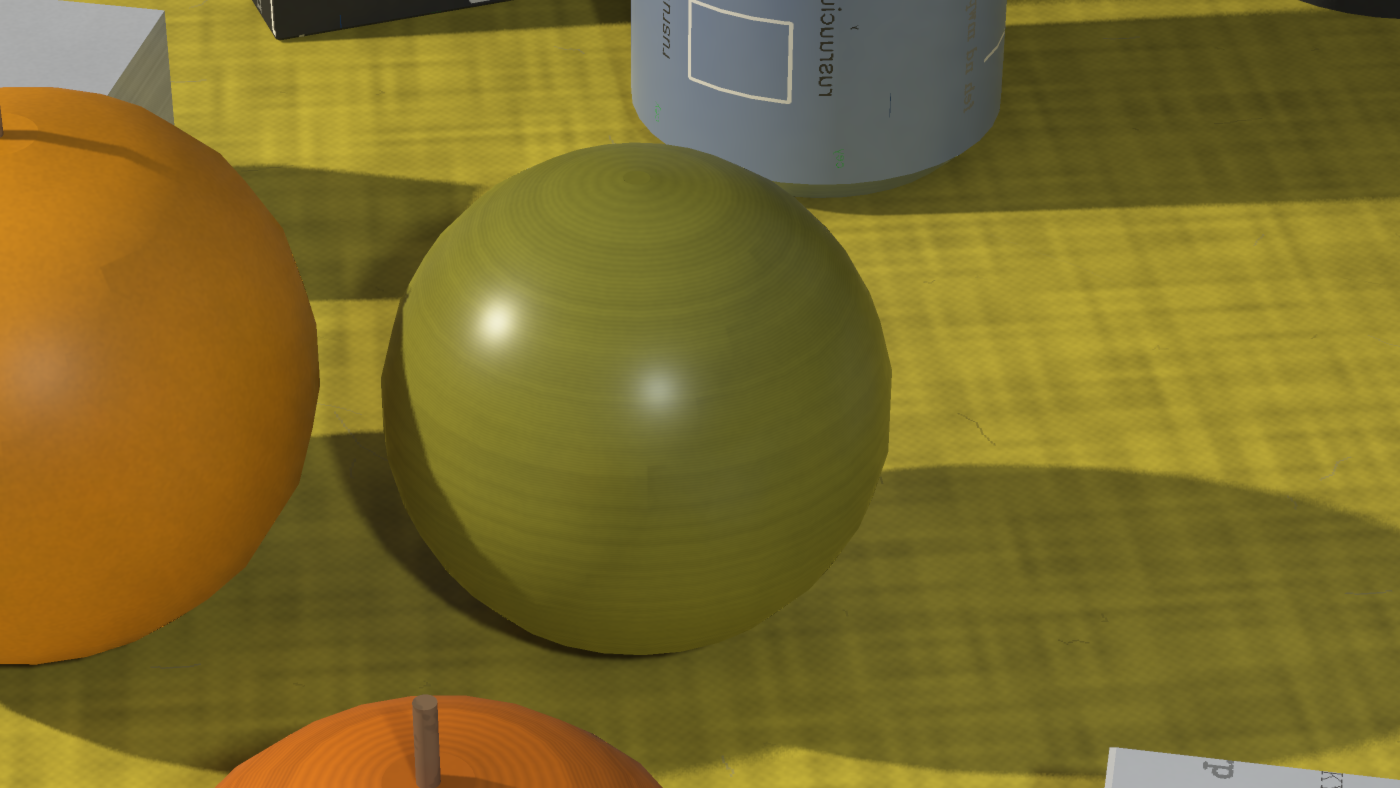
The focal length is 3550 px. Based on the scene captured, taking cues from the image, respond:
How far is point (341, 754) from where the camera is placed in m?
0.362

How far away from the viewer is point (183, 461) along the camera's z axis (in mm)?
437

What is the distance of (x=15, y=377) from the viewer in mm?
426

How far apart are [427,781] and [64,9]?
23.3 centimetres

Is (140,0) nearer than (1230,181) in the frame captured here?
No

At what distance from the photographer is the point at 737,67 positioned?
1.827ft

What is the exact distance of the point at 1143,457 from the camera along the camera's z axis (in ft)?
1.682

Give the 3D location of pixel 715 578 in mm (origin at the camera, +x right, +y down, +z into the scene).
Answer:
(2, 23, 442)

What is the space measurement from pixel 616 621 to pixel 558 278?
4.5 cm

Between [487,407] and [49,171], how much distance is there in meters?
0.062

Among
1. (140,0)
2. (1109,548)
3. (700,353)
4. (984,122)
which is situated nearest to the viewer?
(700,353)

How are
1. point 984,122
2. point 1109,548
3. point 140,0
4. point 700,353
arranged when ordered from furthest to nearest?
point 140,0, point 984,122, point 1109,548, point 700,353

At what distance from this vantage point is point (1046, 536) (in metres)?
0.496

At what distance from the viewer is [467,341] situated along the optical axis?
43.9cm

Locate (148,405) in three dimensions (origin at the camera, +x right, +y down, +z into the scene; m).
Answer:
(-0.067, 0.001, 0.432)

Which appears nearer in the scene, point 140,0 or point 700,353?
point 700,353

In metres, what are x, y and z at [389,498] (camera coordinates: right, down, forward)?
(-0.044, 0.015, 0.503)

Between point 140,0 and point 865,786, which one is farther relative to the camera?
point 140,0

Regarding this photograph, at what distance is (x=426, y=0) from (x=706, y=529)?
0.692 ft

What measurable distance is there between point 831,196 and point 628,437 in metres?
0.149

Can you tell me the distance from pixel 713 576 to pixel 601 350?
3.3 centimetres

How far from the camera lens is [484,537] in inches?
17.42

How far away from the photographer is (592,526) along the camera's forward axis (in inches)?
17.12
